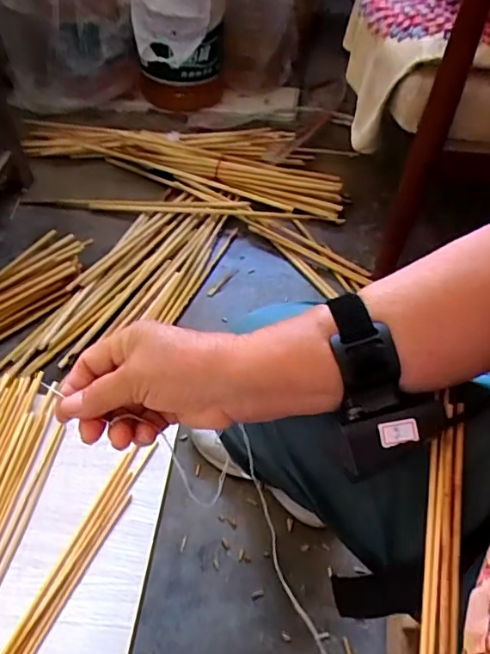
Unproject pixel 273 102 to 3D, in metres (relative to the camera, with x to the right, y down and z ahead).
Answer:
(0.083, -0.648, 1.513)

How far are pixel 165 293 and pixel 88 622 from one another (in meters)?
0.680

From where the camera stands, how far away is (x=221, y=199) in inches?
46.83

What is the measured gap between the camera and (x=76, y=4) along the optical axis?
1.176m

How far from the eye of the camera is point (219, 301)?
41.57 inches

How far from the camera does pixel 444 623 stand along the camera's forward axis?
0.286m

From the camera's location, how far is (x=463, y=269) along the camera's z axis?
1.037 ft

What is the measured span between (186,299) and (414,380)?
74.5 cm

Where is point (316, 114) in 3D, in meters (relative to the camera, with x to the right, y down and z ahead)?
(0.205, -0.607, 1.491)

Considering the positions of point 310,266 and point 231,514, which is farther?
point 310,266

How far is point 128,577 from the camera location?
0.449 meters

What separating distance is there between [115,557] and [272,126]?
120.4cm

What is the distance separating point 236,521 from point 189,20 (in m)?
1.103

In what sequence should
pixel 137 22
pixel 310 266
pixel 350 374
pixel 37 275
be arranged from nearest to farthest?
pixel 350 374
pixel 37 275
pixel 310 266
pixel 137 22

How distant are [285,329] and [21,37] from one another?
1.334m

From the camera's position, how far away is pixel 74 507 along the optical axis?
0.482 metres

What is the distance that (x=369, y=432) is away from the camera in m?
0.312

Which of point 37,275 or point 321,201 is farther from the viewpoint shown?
point 321,201

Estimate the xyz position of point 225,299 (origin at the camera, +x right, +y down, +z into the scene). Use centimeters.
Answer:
(-3.9, -5.5, 106.2)

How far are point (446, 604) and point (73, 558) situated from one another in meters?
0.310

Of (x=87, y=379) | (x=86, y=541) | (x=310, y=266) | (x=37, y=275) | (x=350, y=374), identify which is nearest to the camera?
(x=350, y=374)

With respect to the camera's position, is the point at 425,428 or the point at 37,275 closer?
the point at 425,428

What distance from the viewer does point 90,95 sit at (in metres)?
1.452
